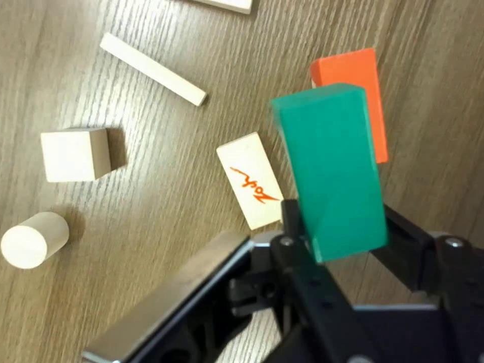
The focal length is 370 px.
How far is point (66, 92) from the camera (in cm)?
23.9
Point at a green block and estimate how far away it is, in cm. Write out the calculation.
Pixel: (331, 166)
Endpoints: (295, 181), (375, 161)
Span in the image = sqrt((375 - 295)^2 + (181 - 161)^2) = 82 px
Physical span: about 3.0 cm
Depth = focal length * physical span / span in the image = 370 * 3.0 / 82 = 13.5 cm
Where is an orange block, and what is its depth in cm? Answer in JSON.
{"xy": [349, 68], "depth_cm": 18.9}
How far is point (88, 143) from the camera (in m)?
0.221
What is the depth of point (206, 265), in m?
0.110
